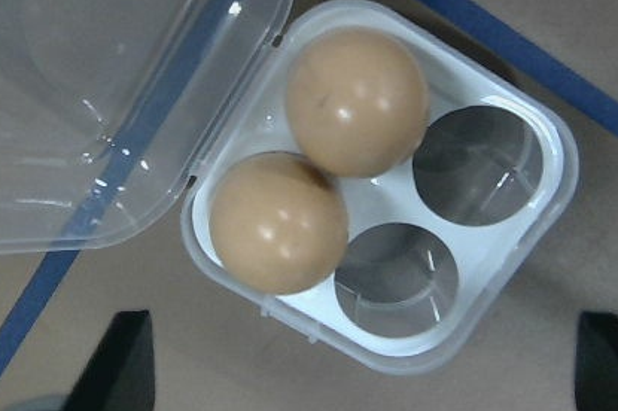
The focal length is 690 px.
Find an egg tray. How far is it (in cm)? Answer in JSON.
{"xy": [444, 225], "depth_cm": 22.1}
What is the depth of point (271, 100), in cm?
21.0
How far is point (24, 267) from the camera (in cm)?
25.9
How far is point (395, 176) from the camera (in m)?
0.216
